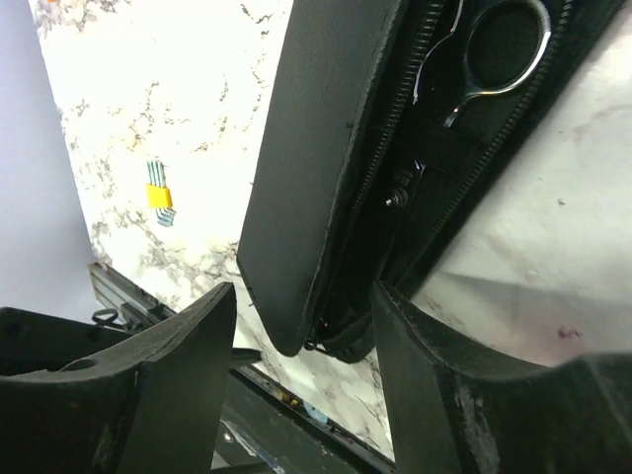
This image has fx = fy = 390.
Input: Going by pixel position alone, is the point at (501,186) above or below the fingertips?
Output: above
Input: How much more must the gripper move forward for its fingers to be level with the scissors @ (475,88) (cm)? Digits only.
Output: 3.2
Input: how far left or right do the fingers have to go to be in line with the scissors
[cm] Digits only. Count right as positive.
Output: +5.5
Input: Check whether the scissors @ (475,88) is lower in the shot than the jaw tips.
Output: no
